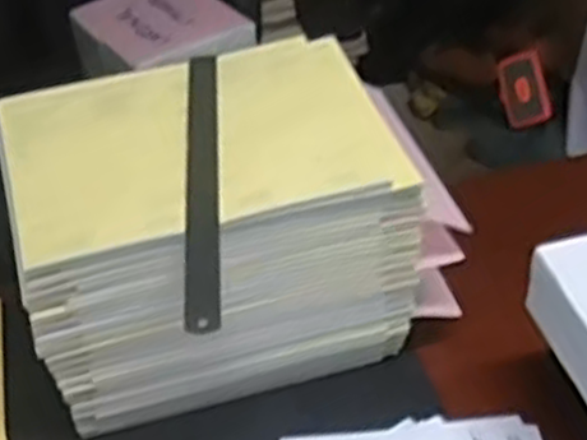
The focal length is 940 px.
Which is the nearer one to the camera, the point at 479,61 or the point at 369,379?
the point at 369,379

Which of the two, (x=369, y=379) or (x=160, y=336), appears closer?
(x=160, y=336)

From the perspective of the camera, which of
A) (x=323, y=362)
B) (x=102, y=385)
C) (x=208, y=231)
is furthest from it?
(x=323, y=362)

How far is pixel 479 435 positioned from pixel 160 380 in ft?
0.881

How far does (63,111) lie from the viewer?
2.563 ft

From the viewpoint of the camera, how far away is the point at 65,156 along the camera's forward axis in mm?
744

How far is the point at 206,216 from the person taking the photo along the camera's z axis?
2.258 feet

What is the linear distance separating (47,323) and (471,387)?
0.367 meters

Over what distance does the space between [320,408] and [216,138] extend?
0.320 m

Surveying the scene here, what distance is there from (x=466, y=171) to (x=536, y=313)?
166.0 centimetres

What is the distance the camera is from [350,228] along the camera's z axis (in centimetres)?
73.6

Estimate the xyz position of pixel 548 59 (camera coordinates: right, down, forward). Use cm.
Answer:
(58.4, -36.7, 227.7)

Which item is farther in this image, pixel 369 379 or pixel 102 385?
pixel 369 379

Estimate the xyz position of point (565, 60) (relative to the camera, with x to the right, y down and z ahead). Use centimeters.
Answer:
(60.9, -35.4, 221.8)

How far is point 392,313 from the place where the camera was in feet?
2.662

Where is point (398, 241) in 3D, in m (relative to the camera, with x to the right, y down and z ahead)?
(0.083, 0.018, 0.757)

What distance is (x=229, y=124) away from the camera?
0.776 metres

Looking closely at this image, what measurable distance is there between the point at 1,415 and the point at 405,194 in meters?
0.402

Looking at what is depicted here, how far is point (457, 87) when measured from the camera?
2.336 meters

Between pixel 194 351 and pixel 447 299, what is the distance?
237 millimetres

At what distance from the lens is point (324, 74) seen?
2.695 feet

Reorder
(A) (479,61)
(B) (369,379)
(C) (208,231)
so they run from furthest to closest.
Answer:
(A) (479,61) → (B) (369,379) → (C) (208,231)

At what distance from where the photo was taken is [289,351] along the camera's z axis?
80.0 centimetres
